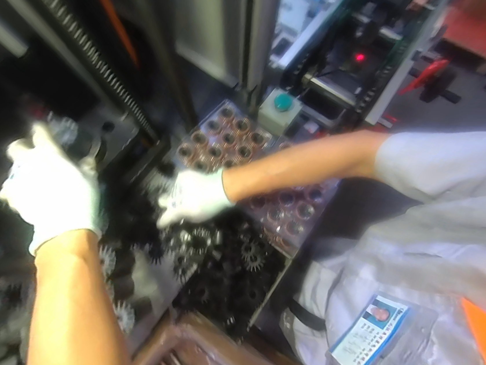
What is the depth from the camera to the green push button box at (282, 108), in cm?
52.9
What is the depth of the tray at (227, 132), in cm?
48.9
